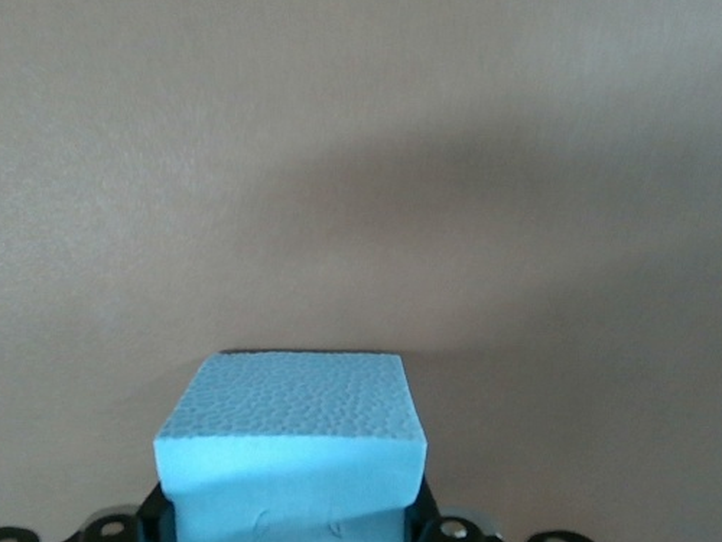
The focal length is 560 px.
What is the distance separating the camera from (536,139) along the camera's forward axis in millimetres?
173

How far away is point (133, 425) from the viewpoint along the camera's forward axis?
0.183 metres

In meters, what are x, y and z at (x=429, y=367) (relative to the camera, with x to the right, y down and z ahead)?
(0.022, 0.032, 0.183)

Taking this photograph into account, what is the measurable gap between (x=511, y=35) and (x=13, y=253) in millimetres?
168

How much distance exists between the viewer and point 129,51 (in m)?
0.166

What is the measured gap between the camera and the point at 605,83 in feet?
0.562

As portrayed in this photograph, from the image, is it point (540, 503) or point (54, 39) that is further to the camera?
point (540, 503)

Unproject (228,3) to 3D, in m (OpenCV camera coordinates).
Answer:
(-0.039, -0.079, 0.164)

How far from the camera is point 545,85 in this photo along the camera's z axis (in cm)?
17.1

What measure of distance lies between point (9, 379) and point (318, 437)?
122 millimetres

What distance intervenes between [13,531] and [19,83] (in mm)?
129

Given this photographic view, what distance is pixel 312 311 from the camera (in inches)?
7.04

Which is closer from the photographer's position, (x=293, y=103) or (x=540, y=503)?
(x=293, y=103)

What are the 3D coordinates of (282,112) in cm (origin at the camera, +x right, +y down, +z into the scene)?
(-2.4, -4.8, 17.0)

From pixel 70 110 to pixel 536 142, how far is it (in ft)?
0.468

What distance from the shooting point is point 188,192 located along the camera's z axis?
172 mm

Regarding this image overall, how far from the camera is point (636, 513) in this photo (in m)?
0.192

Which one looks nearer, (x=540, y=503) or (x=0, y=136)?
(x=0, y=136)

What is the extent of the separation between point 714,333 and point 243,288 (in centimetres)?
15.2

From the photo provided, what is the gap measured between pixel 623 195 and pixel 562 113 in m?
0.032

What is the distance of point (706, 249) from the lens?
0.589ft
